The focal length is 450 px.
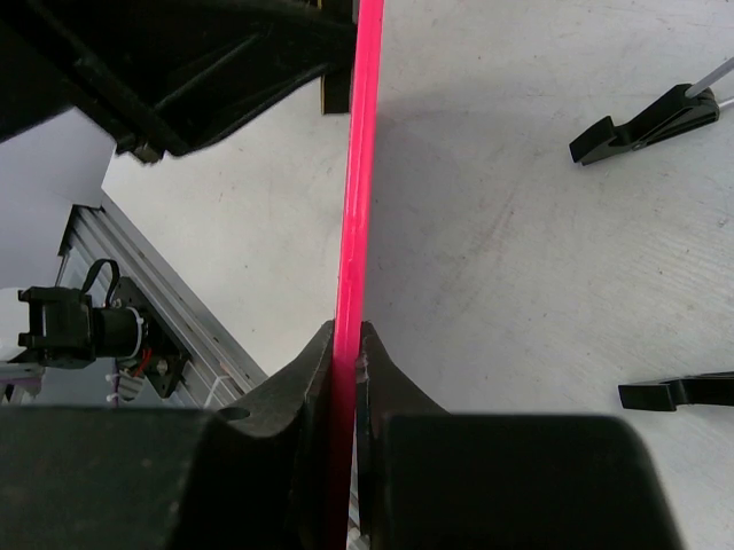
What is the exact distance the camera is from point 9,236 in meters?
0.70

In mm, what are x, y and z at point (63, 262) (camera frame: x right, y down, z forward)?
(-532, -33, 779)

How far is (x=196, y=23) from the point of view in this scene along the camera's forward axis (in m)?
0.15

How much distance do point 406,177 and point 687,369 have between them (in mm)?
232

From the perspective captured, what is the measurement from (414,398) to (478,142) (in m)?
0.28

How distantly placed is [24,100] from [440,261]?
0.26m

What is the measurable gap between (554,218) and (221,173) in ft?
1.25

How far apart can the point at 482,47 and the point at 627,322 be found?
225 mm

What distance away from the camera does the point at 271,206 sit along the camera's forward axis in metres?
0.46

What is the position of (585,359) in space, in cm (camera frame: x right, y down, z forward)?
(13.4, 4.8, 27.5)

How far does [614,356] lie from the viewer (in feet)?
0.87

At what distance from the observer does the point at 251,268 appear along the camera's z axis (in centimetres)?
47.3

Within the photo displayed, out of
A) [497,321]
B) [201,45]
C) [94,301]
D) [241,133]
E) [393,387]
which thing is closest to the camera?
[393,387]

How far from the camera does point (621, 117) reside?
0.906 ft

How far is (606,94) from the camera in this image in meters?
0.28

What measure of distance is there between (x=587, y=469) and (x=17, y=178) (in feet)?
2.82

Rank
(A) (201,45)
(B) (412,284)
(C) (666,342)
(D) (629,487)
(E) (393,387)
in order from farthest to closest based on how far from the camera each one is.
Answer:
1. (B) (412,284)
2. (C) (666,342)
3. (A) (201,45)
4. (E) (393,387)
5. (D) (629,487)

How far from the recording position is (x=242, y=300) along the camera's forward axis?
0.48m

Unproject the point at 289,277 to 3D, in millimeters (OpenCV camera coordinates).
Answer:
(-76, -4, 437)

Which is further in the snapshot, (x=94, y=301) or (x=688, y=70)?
(x=94, y=301)

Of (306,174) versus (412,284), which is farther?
(306,174)

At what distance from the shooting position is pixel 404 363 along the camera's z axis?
35.2cm

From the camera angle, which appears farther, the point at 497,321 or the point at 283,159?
the point at 283,159
